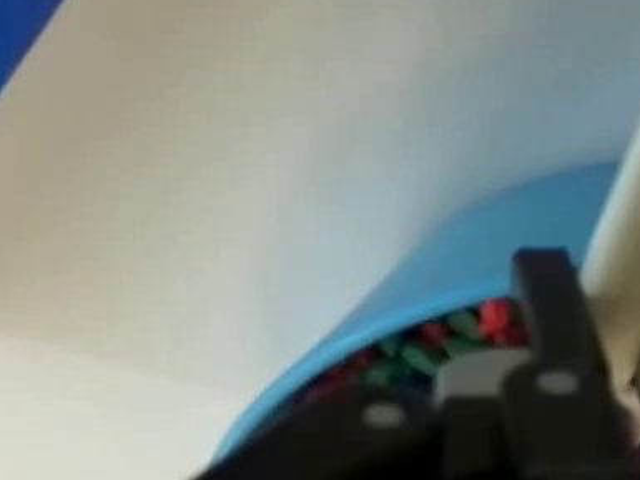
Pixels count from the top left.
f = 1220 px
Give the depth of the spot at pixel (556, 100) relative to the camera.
23.0 centimetres
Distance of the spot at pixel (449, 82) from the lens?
23.1 centimetres
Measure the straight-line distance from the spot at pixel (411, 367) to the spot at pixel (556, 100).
5.8 centimetres
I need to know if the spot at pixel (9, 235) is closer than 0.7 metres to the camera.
Yes
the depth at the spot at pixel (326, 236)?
26.1 centimetres
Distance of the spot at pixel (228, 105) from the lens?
24.2 centimetres
